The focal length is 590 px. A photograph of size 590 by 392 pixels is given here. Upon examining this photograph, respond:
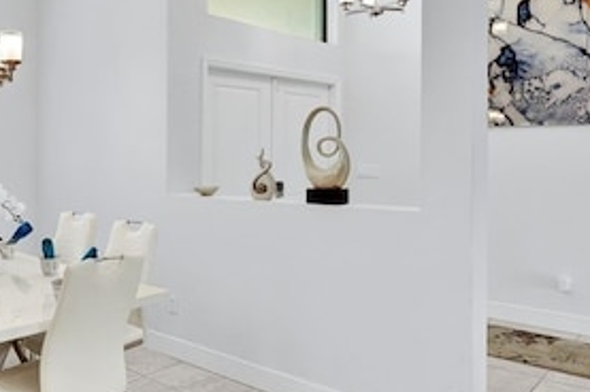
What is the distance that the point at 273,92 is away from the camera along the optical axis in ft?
16.9

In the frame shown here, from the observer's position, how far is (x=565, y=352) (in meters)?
4.58

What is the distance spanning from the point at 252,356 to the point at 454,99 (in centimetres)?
180

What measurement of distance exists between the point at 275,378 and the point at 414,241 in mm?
1126

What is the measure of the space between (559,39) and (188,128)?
291cm

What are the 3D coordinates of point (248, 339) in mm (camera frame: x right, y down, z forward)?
(-306, 836, 3561)

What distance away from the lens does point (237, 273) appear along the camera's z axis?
3.59 m

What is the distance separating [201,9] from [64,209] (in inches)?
75.6

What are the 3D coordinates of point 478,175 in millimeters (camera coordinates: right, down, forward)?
(747, -101, 2862)

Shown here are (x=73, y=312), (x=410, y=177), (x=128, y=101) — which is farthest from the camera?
(x=410, y=177)

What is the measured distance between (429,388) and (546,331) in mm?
2428

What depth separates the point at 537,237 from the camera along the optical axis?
519 centimetres

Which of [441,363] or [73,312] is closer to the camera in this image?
[73,312]

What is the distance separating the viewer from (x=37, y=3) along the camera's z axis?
15.1 ft

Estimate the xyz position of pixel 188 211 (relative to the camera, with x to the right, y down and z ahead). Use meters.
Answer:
(-0.70, 0.10, 3.77)

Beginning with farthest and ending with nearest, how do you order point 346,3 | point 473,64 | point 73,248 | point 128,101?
point 346,3 > point 128,101 > point 73,248 > point 473,64

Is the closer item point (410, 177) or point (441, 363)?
point (441, 363)

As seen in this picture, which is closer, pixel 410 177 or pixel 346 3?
pixel 346 3

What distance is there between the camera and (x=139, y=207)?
401 cm

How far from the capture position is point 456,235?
2.86 metres

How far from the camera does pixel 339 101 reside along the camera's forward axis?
6.05 meters

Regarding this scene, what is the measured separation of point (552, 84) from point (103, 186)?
3486 millimetres

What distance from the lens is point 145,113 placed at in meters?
3.92
